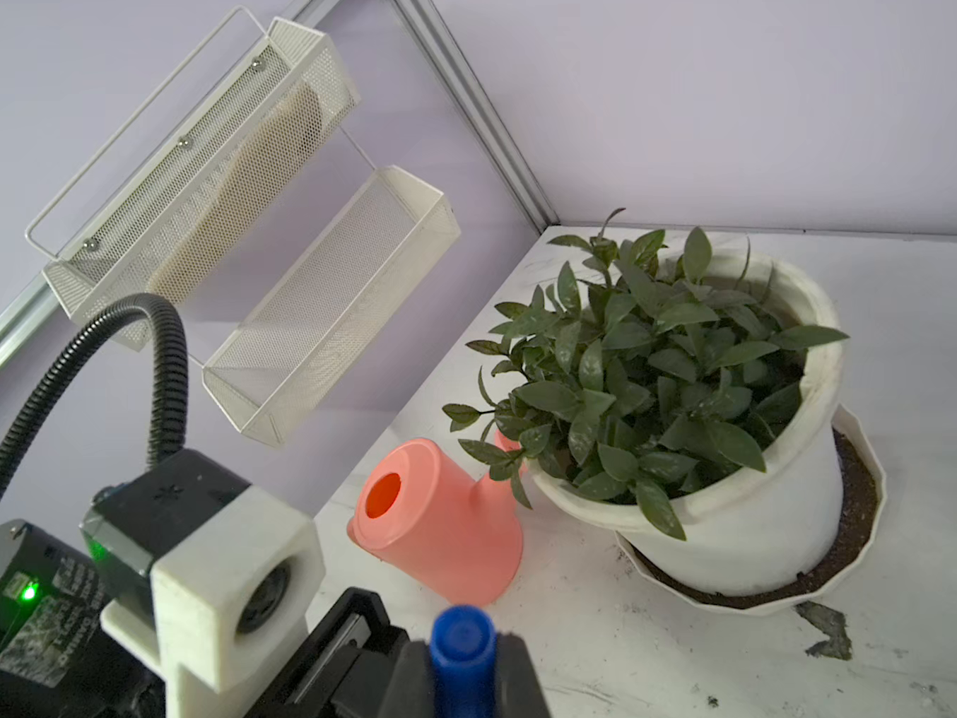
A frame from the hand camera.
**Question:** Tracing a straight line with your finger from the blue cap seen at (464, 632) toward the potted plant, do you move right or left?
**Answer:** right

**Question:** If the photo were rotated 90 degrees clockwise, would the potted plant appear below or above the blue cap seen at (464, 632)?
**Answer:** below

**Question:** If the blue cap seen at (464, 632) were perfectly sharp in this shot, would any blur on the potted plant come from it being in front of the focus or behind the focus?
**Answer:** behind the focus

